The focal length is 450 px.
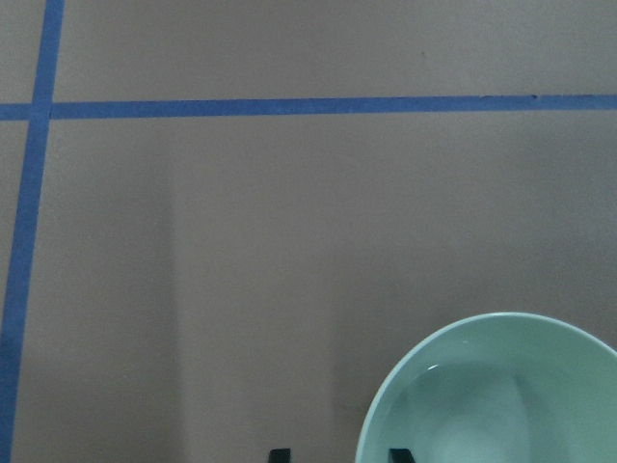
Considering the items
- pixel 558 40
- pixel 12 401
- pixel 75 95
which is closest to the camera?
pixel 12 401

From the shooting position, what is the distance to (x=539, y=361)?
0.614 feet

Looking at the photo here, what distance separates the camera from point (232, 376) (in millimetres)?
195

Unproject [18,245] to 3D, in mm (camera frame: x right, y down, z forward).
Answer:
(-133, 5, 205)

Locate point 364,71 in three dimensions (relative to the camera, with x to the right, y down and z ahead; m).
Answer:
(0.031, -0.090, 0.249)

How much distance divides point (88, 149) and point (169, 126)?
0.133 feet

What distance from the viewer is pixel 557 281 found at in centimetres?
22.1

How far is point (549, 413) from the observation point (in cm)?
19.4

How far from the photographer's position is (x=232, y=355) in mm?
198

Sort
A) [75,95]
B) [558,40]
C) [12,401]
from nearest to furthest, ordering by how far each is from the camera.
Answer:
[12,401], [75,95], [558,40]

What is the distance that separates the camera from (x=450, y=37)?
26.1 cm

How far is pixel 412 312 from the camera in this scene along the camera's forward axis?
0.21 meters

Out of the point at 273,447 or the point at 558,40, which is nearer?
the point at 273,447

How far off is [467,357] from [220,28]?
0.21m

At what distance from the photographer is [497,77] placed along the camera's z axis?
25.5 cm

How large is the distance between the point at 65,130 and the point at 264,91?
0.10 m

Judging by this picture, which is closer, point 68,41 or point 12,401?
point 12,401

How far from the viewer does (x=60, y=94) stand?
230mm

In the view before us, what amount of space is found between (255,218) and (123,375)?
0.297ft

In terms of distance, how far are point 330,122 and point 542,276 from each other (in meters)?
0.13

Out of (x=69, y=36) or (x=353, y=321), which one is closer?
(x=353, y=321)

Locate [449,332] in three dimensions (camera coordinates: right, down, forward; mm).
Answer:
(54, 38, 174)

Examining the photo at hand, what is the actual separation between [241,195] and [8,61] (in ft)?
0.47
